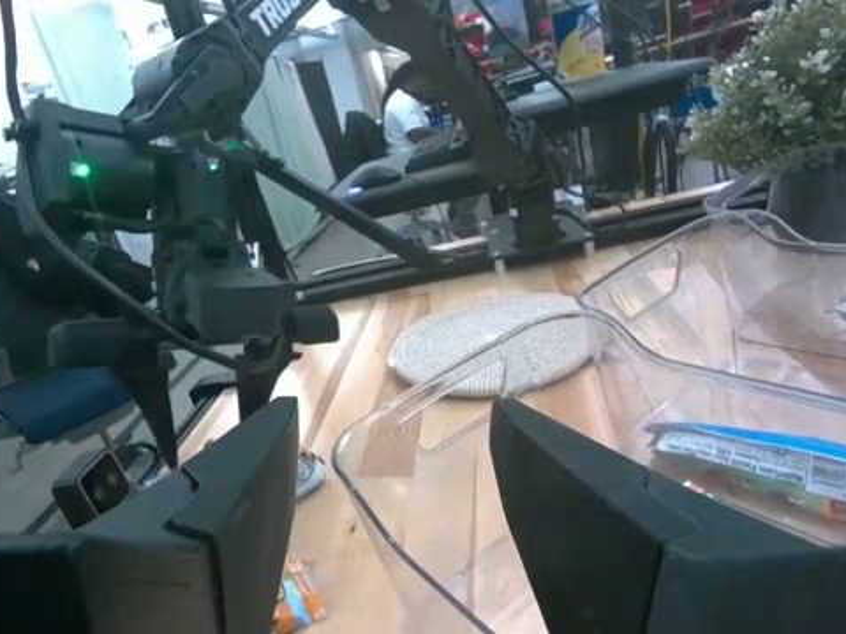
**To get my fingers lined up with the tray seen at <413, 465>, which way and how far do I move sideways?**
Around 0.040 m right.

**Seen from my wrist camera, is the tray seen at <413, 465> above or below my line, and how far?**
Estimate: 0.185 m down.

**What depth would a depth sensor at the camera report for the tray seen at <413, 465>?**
I'd estimate 0.409 m.

